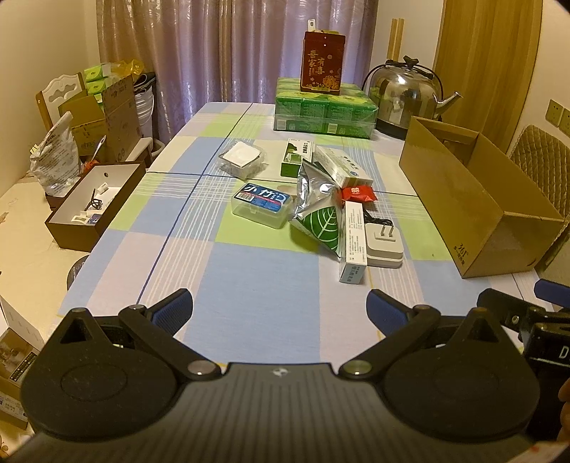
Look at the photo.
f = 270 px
Q1. Depth to the point at (388, 414), please.
[A] 4 centimetres
[B] 9 centimetres
A1. [A] 4 centimetres

Q2. Depth to the point at (399, 64), please.
[A] 31 centimetres
[B] 64 centimetres
A2. [B] 64 centimetres

Q3. Depth to the point at (118, 49), please.
[A] 129 centimetres
[B] 214 centimetres
A3. [A] 129 centimetres

Q4. Depth to the point at (305, 61), please.
[A] 38 centimetres
[B] 25 centimetres
[C] 58 centimetres
A4. [C] 58 centimetres

Q5. Depth to the point at (447, 112), please.
[A] 137 centimetres
[B] 76 centimetres
A5. [B] 76 centimetres

Q6. Depth to the point at (300, 192), please.
[A] 59 centimetres
[B] 42 centimetres
A6. [B] 42 centimetres

Q7. How far from the camera would you say the point at (189, 259) is?
[A] 16 centimetres
[B] 34 centimetres
[C] 73 centimetres
A7. [B] 34 centimetres

Q8. Report the point-to-point distance between the point at (447, 112) and the point at (388, 414).
[A] 104 centimetres
[B] 167 centimetres
A8. [A] 104 centimetres

